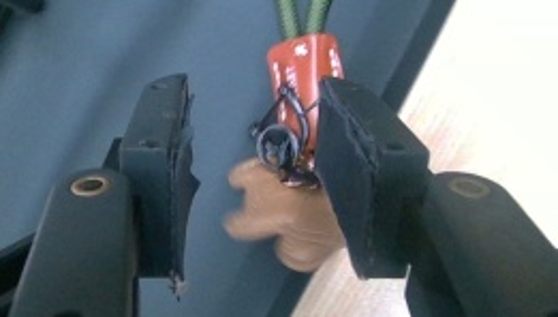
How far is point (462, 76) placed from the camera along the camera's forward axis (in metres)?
0.180

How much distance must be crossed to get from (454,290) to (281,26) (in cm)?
13.1

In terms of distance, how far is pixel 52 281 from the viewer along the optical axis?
56 millimetres

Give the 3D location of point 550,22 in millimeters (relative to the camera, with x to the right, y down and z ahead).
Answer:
(99, -50, 178)

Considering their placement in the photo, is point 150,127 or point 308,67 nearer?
point 150,127

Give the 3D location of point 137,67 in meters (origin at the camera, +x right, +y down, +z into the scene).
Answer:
(-0.057, -0.036, 0.179)

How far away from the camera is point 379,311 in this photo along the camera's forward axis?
18.7 cm

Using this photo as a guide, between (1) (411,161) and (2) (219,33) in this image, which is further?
(2) (219,33)

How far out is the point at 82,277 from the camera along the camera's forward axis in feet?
0.188

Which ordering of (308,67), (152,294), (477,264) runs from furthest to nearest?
1. (152,294)
2. (308,67)
3. (477,264)

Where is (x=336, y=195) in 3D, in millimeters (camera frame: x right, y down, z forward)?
(12, 8, 102)

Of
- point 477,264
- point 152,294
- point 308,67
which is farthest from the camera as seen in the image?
point 152,294

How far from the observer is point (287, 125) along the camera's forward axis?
0.550 ft

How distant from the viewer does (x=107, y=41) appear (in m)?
0.178

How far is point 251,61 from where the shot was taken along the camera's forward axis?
0.179m

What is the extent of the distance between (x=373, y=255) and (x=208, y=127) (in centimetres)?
10.8

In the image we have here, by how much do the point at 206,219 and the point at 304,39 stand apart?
3.10 inches

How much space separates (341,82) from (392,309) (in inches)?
4.31

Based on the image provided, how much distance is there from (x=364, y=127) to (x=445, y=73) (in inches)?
4.14

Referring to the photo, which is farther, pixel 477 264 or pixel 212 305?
pixel 212 305

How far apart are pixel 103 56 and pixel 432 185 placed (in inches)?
5.66

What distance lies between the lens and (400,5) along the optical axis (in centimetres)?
17.8

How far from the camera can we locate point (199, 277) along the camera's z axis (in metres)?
0.186
